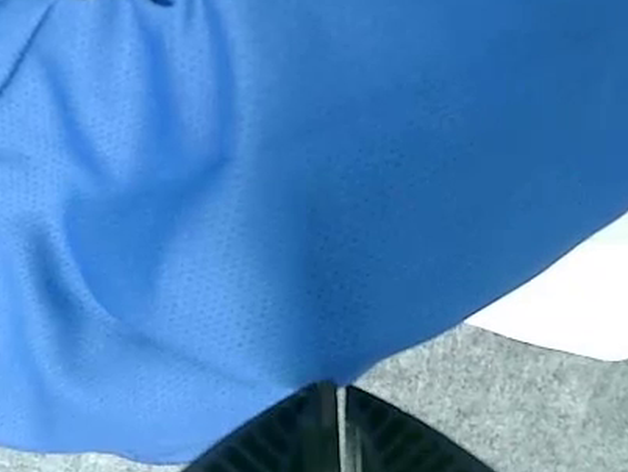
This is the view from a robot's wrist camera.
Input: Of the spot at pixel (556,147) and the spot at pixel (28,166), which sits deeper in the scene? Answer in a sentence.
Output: Depth comparison of the spot at pixel (556,147) and the spot at pixel (28,166): the farther is the spot at pixel (28,166).
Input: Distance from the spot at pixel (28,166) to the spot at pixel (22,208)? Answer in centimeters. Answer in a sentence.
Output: A straight line from the spot at pixel (22,208) to the spot at pixel (28,166) would be 1.0cm long.
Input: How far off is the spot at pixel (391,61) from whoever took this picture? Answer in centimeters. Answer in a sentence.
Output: Along the camera's viewing axis, the spot at pixel (391,61) is 10.7cm out.
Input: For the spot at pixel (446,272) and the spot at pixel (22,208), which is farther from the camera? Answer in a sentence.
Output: Between the spot at pixel (446,272) and the spot at pixel (22,208), the greater distance from the camera belongs to the spot at pixel (22,208).
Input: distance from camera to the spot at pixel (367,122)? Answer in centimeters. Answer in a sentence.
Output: Measured from the camera, the spot at pixel (367,122) is 10.9cm away.
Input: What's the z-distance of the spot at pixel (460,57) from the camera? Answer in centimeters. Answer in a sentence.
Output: The distance between the lens and the spot at pixel (460,57) is 10.9cm.
